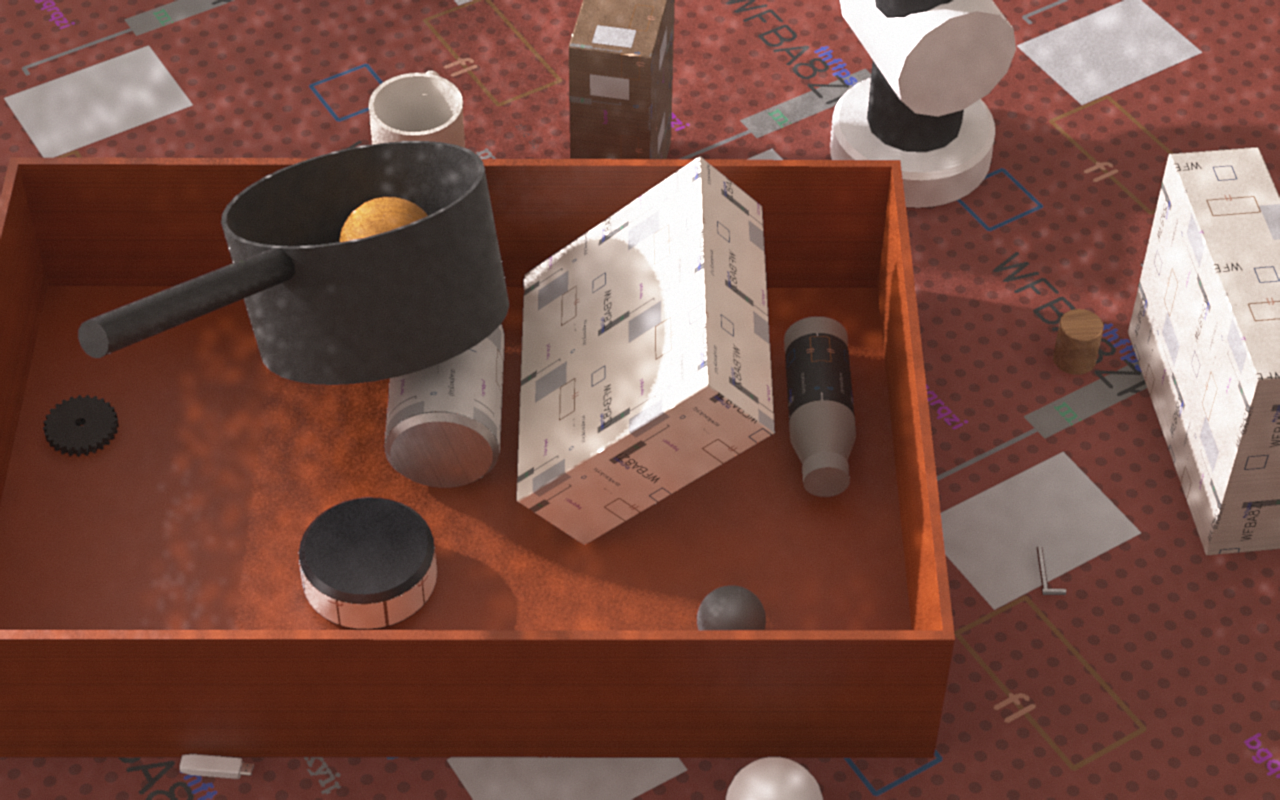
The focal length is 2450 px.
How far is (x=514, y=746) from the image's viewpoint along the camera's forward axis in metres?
1.47

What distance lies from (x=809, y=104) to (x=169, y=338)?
52.1 cm

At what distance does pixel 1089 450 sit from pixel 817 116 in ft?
1.22

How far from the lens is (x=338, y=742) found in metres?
1.46

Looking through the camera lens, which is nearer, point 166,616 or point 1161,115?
point 166,616

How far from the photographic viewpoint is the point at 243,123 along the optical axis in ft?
6.08

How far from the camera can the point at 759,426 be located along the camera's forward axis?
4.906 ft

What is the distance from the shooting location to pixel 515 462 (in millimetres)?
1628

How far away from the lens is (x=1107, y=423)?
166.0cm

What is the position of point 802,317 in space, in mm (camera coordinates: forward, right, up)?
(1720, 114, 58)

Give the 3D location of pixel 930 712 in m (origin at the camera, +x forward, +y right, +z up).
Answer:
(1.444, 0.171, -0.184)

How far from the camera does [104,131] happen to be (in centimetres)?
184.6

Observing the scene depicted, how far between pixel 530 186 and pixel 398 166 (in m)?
0.09

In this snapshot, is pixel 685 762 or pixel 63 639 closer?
pixel 63 639

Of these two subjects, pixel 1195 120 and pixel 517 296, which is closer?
pixel 517 296

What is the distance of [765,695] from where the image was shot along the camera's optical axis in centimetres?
143.0

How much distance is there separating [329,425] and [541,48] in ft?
1.37
